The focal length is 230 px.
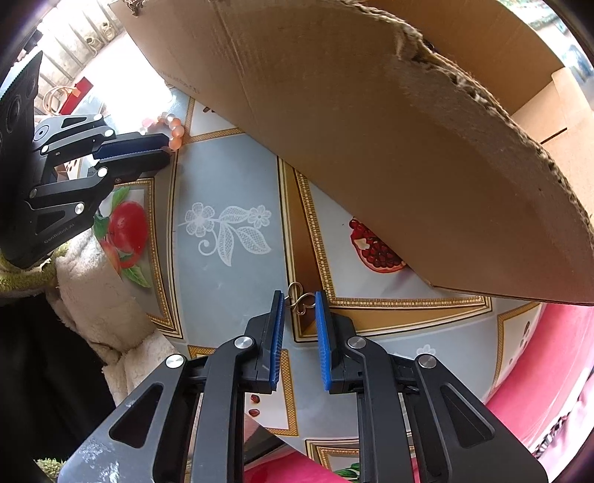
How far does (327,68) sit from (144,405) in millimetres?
109

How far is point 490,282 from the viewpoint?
65 millimetres

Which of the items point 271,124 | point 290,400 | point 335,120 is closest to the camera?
point 335,120

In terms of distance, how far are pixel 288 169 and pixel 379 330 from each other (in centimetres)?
11.2

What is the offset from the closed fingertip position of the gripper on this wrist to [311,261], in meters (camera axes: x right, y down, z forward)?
(0.004, -0.027, 0.000)

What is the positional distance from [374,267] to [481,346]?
0.10m

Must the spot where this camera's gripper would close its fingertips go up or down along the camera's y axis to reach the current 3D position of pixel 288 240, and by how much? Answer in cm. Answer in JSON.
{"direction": "up", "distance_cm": 3.9}

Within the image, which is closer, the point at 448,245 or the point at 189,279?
the point at 448,245

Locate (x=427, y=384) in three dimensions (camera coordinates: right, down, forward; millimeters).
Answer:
(39, 44, 54)

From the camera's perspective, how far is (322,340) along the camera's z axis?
0.09m

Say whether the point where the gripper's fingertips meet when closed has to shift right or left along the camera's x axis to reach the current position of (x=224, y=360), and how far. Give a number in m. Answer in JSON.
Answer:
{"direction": "left", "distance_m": 0.028}

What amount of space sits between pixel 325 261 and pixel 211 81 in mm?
120

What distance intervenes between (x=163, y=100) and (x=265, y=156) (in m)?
0.12

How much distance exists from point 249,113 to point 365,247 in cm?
9.9

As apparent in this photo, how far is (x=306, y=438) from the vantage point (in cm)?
11.2

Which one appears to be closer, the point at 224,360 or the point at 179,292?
the point at 224,360

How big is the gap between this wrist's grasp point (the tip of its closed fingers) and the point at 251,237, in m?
0.05

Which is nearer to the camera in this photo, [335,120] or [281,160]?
[335,120]

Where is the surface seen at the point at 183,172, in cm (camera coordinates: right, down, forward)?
(-8.2, -5.0, 13.5)

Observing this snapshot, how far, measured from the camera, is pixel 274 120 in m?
0.09

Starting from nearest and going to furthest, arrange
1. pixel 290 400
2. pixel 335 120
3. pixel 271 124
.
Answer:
pixel 335 120 → pixel 271 124 → pixel 290 400

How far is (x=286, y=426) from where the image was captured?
11.6 cm

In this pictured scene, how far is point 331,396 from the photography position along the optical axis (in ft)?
0.39

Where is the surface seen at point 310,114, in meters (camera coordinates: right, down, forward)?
(0.002, -0.044, 0.068)

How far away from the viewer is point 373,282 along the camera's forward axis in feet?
0.42

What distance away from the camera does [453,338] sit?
11.3 cm

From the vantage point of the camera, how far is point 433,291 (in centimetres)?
12.3
